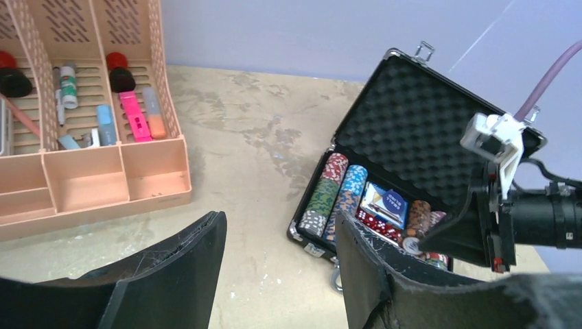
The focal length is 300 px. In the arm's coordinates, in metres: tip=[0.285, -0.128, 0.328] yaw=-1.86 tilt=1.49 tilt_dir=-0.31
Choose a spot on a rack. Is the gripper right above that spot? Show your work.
Rack: pixel (67, 188)
Where the gripper would land: (213, 323)
Offset right in the image ≈ -0.221 m
Offset up in the image ≈ 0.145 m
Image right, in the arm's axes = (cos(yaw), sin(yaw)) = (cos(-1.86), sin(-1.86)) = (-0.285, -0.958)
Image up, in the arm's axes = (-sin(yaw), cos(yaw)) = (0.958, -0.285)
Move = offset right · image right + offset up · image up = -0.221 · (-0.285, -0.958) + 0.145 · (0.958, -0.285) = (0.202, 0.170) m
New position = tip + move = (0.285, -0.128) + (0.202, 0.170) = (0.487, 0.042) m
Length of the move = √(0.202² + 0.170²) = 0.264 m
Lined up (within 0.02 m)? 0.264 ≥ 0.02, so no
